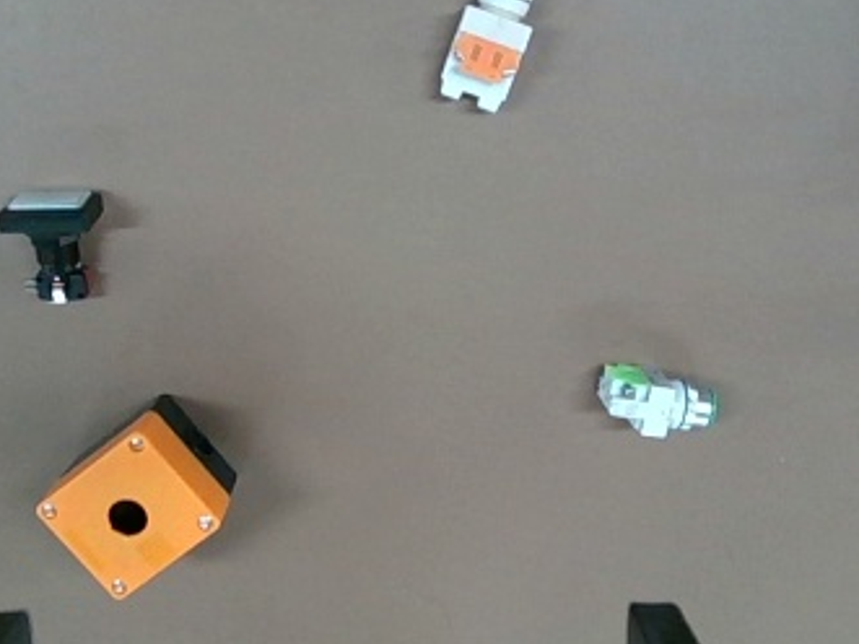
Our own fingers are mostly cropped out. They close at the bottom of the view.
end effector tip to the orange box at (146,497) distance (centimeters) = 41
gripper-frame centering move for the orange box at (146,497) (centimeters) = left by 13, down by 11
